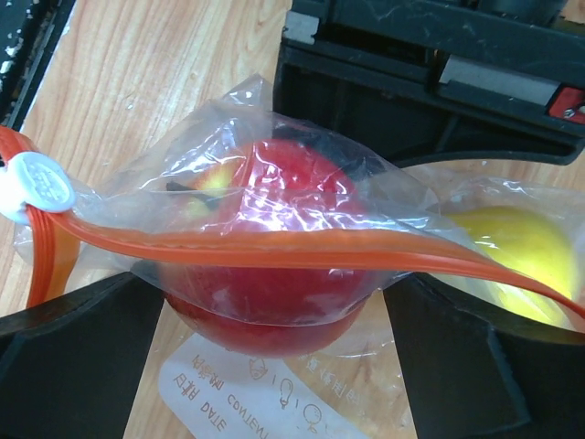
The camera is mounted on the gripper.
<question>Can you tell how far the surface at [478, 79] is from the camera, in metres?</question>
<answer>0.097 metres</answer>
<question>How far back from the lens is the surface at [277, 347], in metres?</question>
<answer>0.121 metres</answer>
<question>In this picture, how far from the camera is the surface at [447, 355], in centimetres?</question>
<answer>9.0 centimetres</answer>
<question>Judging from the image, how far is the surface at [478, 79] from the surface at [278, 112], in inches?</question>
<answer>2.6 inches</answer>
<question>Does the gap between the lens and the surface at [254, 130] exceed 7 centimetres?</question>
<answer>yes</answer>
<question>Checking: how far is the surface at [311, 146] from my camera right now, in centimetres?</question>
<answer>12.1 centimetres</answer>
